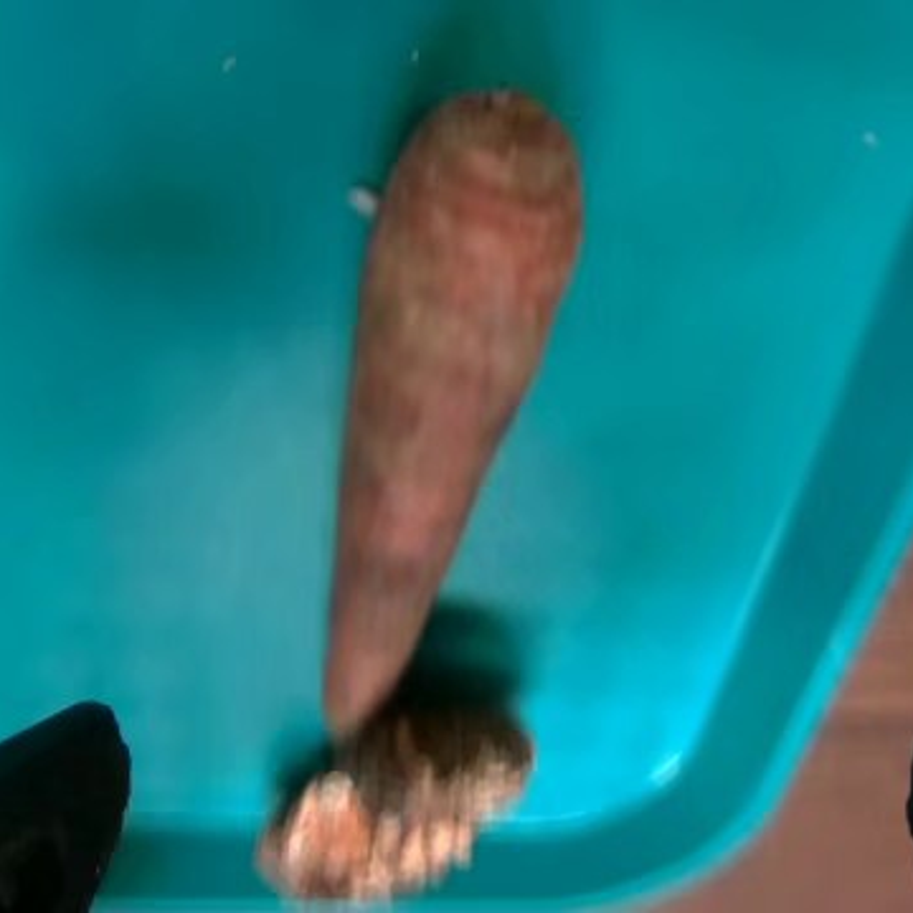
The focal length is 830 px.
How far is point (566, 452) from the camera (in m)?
0.14
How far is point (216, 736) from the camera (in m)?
0.17
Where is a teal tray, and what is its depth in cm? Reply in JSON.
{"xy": [39, 237], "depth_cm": 11.7}
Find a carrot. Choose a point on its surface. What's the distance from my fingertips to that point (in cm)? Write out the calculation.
Where the fingertips would meet: pixel (515, 751), depth ≈ 9.5 cm
Carrot: pixel (478, 229), depth ≈ 9.5 cm
Forward = object depth − fingertip depth = 9.5 − 9.5 = 0.0 cm
Right of the fingertips ≈ -0.4 cm
Down from the fingertips ≈ -6.0 cm
Straight-line distance = √(forward² + right² + down²) = √(0.0² + (-0.4)² + (-6.0)²) = 6.0 cm
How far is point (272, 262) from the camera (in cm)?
12.2
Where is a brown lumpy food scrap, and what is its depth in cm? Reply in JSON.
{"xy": [371, 838], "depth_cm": 15.7}
